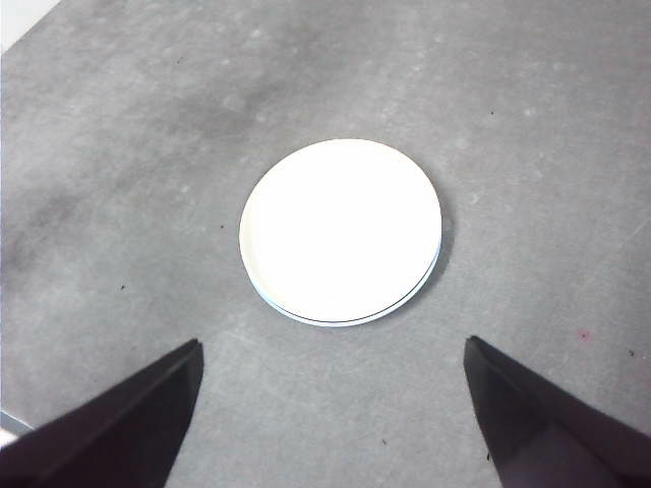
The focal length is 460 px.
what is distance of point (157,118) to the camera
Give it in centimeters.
62.2 centimeters

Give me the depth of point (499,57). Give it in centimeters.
57.9 centimeters

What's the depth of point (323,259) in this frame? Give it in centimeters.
46.5 centimeters

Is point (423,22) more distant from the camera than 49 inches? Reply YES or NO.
NO

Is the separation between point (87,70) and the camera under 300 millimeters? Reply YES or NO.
NO

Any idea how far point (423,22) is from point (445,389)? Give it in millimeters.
496 millimeters

